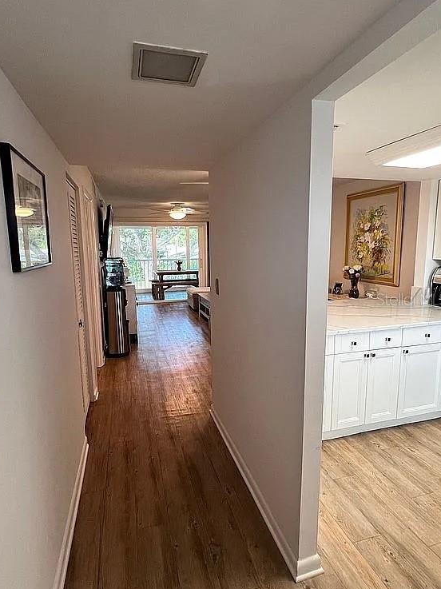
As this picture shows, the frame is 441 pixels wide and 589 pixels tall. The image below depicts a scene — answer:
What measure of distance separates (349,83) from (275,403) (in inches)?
57.1

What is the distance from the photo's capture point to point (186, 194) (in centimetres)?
593

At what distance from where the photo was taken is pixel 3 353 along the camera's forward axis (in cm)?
110

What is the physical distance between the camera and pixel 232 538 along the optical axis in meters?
1.91

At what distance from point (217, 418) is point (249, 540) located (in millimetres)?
1252

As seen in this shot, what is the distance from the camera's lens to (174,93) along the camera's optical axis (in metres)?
1.44

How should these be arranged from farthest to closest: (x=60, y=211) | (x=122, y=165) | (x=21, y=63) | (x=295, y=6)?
1. (x=122, y=165)
2. (x=60, y=211)
3. (x=21, y=63)
4. (x=295, y=6)

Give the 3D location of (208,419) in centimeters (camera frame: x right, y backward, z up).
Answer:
(-11, -322, -111)

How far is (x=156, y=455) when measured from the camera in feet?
8.79

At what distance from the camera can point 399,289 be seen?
379 centimetres

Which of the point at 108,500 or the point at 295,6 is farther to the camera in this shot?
the point at 108,500

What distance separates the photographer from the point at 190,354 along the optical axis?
509 cm

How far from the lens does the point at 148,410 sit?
3.41 m

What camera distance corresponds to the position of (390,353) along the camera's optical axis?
9.29 feet

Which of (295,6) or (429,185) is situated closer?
(295,6)

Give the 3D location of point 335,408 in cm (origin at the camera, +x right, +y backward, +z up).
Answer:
(88, -276, -87)

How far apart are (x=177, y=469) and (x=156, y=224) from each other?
25.3 ft

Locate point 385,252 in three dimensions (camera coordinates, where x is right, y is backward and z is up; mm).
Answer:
(1767, -3888, 444)

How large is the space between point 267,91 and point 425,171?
2177 millimetres

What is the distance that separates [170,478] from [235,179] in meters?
2.02

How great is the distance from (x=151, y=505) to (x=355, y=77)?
2355 mm

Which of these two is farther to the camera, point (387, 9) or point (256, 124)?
point (256, 124)

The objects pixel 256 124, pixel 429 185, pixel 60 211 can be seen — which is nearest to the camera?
pixel 256 124
